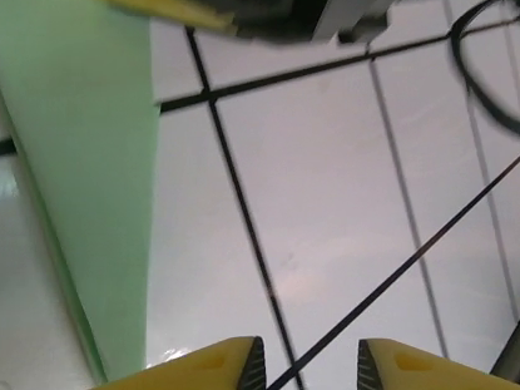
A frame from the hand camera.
The green paper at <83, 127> — depth?
roughly 12.9 cm
In the wrist cam view, is the green paper up or down from where the gripper points, and by how much?
2.7 cm up
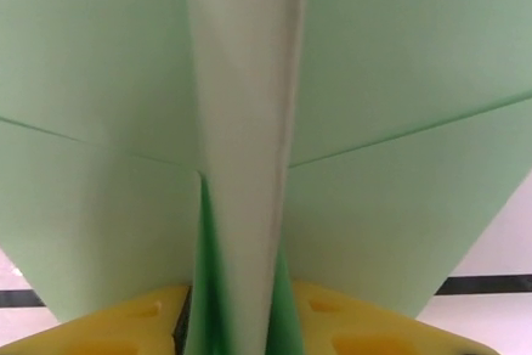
The green paper plane at <80, 16> — depth?
roughly 8.1 cm
In the wrist cam view, is the green paper plane at <80, 16> up or down from where the gripper points, and by how much?
5.3 cm up
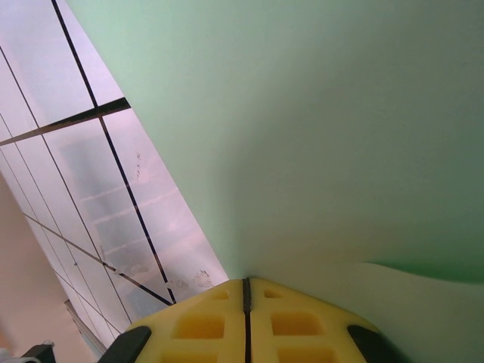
The green paper at <302, 136> — depth?
roughly 5.9 cm
In the wrist cam view, is the green paper at <302, 136> up or down from where the gripper points, and by how much?
5.4 cm up
